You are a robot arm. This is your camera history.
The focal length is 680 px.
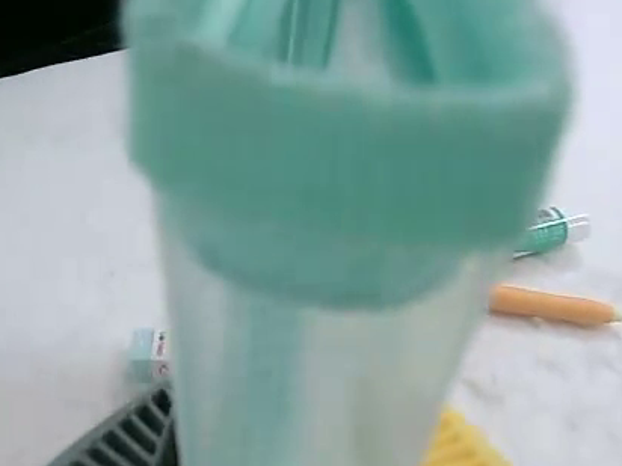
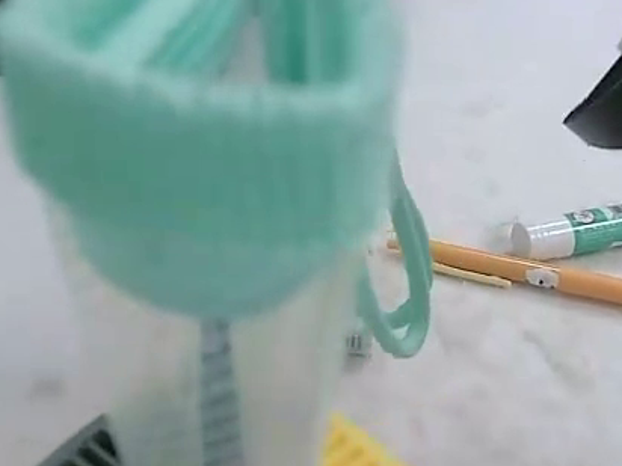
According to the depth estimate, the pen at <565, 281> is 0.32 m from the camera.
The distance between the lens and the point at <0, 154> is 0.41 m.
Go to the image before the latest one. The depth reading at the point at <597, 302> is 0.31 m.
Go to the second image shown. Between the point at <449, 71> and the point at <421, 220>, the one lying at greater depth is the point at <449, 71>.
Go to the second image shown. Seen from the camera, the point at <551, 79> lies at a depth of 0.44 m.
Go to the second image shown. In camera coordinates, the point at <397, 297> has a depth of 0.32 m.
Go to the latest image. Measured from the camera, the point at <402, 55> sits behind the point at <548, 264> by 0.14 m.
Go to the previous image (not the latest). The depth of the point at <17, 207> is 0.35 m.
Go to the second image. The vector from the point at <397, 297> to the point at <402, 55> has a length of 0.21 m.
